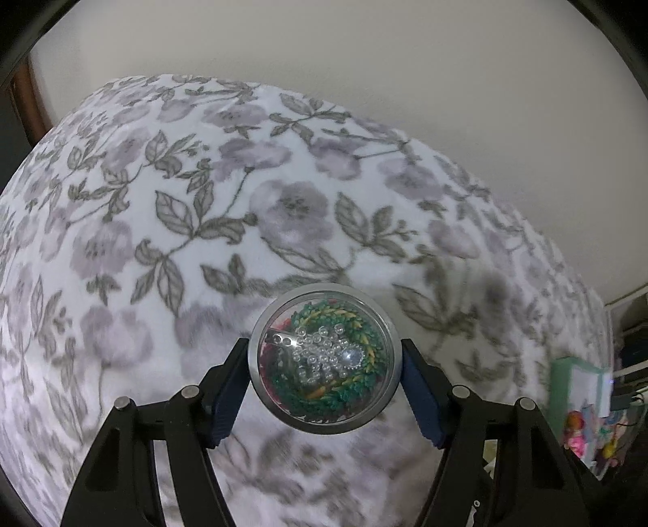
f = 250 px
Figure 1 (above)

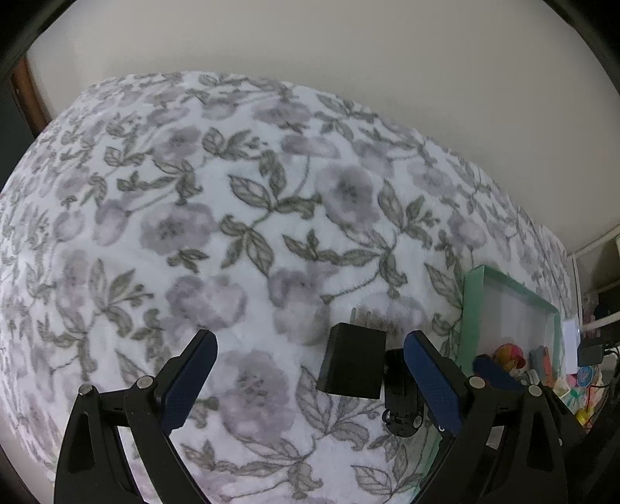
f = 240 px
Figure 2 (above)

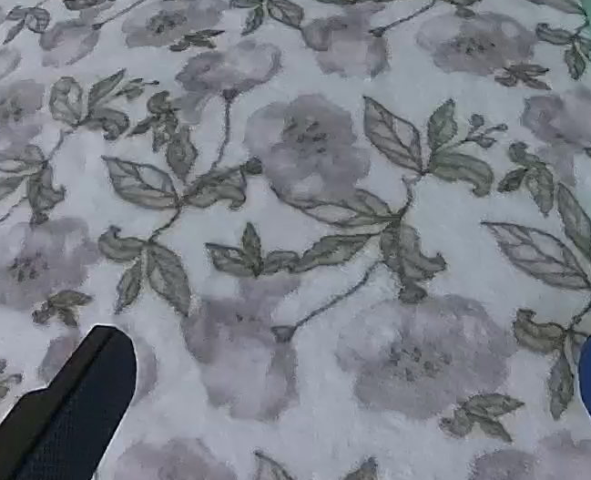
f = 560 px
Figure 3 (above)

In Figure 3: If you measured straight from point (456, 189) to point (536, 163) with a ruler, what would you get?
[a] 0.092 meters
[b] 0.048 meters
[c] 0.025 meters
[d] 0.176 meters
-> [b] 0.048 meters
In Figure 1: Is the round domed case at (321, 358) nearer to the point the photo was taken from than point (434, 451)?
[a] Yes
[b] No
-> [a] Yes
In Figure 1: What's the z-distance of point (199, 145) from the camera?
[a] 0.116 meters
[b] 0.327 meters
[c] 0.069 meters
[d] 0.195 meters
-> [d] 0.195 meters
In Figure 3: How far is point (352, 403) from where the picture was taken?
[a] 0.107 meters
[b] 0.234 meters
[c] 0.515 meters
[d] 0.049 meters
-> [b] 0.234 meters
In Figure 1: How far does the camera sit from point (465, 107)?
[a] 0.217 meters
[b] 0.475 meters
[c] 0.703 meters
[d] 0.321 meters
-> [a] 0.217 meters
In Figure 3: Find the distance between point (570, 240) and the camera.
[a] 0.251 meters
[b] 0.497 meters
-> [a] 0.251 meters
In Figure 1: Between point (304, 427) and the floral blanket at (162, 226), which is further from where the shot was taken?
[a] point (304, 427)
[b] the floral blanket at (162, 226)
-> [b] the floral blanket at (162, 226)
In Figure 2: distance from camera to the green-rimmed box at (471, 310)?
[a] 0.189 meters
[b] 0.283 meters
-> [a] 0.189 meters
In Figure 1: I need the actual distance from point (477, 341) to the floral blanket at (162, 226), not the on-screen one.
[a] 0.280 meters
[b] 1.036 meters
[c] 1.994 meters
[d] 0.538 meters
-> [a] 0.280 meters
